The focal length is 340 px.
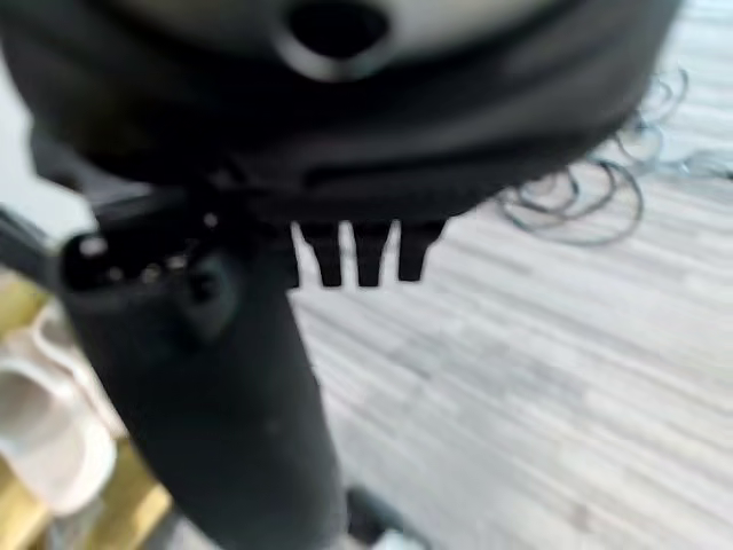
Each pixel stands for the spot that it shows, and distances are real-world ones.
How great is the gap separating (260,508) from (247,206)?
8.3 cm

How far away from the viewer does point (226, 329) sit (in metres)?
0.075

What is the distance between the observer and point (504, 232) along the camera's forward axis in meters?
0.707

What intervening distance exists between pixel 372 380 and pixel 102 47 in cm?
60.6

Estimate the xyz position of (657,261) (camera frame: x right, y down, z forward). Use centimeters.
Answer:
(51.1, -4.4, 60.8)

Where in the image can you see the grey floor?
(549, 379)

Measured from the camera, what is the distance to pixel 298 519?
0.351 feet

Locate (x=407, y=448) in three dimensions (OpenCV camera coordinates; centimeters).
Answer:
(6.5, 25.4, 54.7)

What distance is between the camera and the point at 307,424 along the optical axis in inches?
3.95

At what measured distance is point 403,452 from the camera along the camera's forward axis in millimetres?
547

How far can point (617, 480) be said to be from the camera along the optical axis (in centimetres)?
47.0

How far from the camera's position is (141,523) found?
1.616ft

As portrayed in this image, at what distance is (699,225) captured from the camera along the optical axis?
0.624 metres

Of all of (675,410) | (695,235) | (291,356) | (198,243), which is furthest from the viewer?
(695,235)

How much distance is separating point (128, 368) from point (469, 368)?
0.576 meters

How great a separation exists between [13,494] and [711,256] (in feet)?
3.443

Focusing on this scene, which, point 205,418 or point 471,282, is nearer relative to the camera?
point 205,418

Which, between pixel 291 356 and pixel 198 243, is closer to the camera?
pixel 198 243
